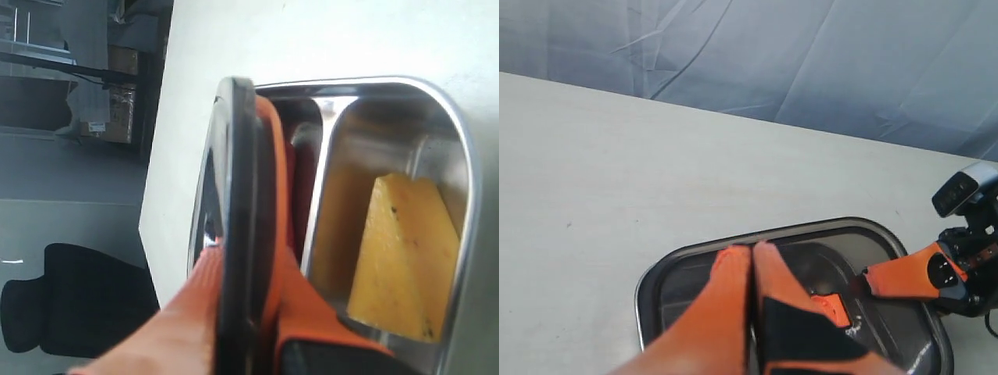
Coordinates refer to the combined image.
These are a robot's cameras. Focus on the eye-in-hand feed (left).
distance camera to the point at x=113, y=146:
79.0 inches.
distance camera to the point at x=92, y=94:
71.3 inches.
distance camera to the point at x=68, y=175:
70.5 inches.
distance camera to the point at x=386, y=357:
2.5 inches.
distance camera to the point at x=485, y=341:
5.9 inches.
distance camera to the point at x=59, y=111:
97.5 inches.
